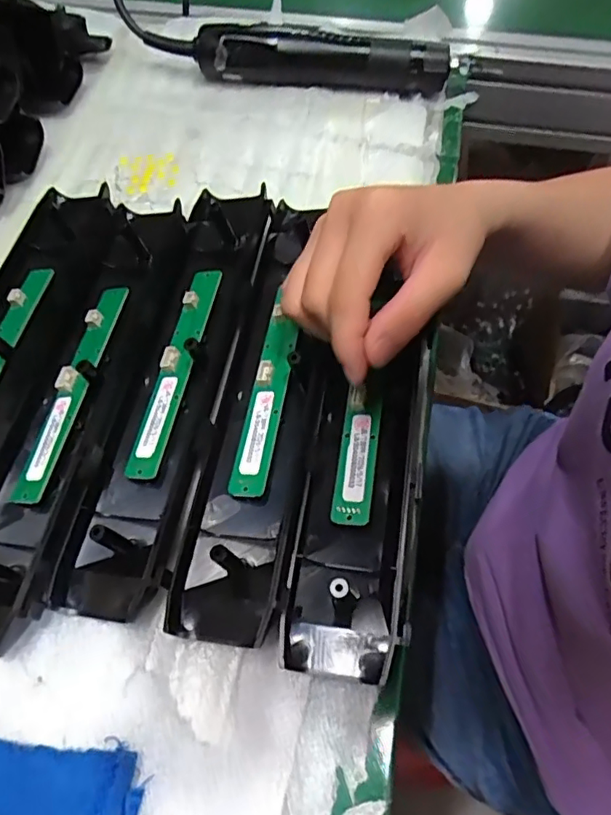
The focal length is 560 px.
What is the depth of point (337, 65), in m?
0.42
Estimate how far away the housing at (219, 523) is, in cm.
31.1
